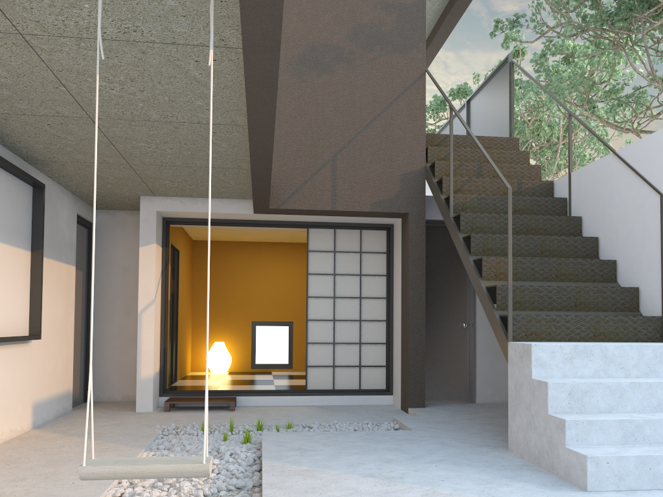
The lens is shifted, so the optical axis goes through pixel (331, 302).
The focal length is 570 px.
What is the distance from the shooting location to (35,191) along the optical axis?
4691mm

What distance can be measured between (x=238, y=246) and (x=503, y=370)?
4.67 m

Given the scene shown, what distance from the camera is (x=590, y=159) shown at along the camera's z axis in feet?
43.8

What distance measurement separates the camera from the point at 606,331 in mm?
3953

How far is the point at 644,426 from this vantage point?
10.4ft

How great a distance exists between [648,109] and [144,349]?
6.64 m

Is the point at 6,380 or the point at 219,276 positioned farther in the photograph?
the point at 219,276

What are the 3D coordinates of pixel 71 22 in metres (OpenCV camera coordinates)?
(-1.11, -1.20, 2.45)

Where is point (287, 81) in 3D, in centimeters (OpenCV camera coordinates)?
(-44, -221, 572)

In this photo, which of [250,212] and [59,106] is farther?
[250,212]

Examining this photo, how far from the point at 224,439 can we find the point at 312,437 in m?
0.71

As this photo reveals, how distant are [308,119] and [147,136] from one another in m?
2.19

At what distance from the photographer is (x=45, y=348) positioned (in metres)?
5.07

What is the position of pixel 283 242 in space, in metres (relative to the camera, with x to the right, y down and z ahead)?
(-0.76, -0.96, 9.14)

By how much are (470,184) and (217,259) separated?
4.76 meters

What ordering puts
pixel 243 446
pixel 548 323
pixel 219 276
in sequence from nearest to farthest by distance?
pixel 548 323
pixel 243 446
pixel 219 276

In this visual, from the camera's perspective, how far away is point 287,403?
628 cm

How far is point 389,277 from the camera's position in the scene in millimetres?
6520

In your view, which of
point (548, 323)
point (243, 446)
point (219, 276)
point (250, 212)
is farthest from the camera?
point (219, 276)

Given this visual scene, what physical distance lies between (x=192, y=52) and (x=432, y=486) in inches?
97.1

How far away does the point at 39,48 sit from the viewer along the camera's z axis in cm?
268

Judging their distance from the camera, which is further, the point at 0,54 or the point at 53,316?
the point at 53,316

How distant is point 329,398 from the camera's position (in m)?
6.34
